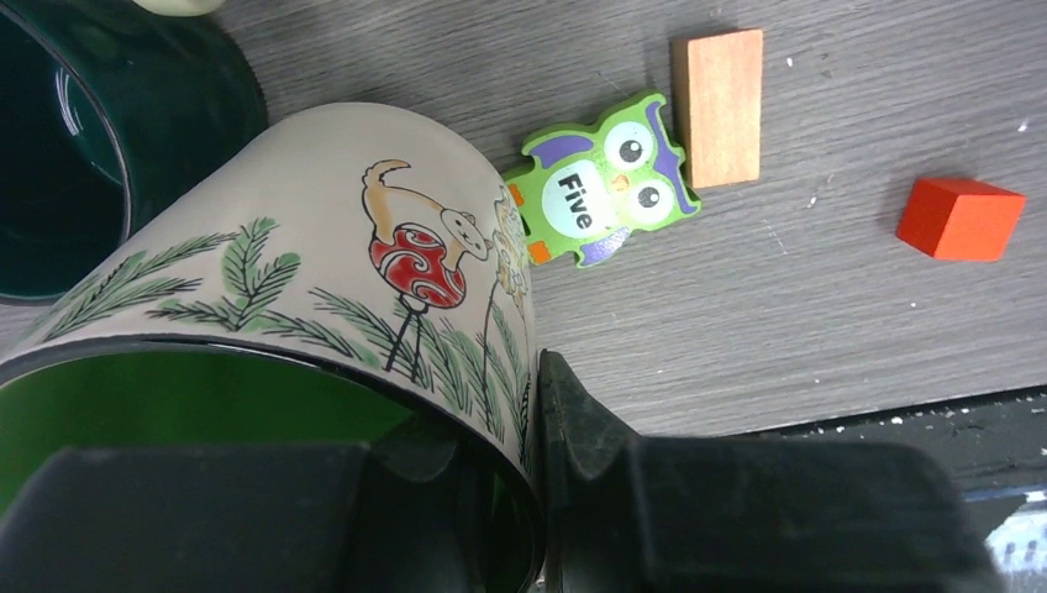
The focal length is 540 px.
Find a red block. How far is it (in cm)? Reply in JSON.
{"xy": [961, 215], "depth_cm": 19.4}
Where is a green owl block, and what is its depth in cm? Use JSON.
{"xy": [601, 190], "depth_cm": 20.1}
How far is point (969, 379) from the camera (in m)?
0.253
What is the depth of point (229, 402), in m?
0.136
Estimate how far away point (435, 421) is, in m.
0.085
